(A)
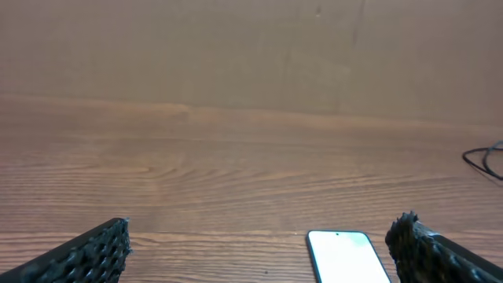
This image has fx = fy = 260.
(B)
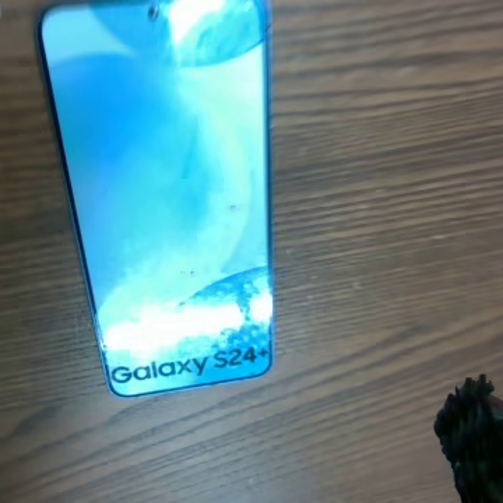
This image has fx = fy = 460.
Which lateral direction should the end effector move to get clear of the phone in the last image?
Right.
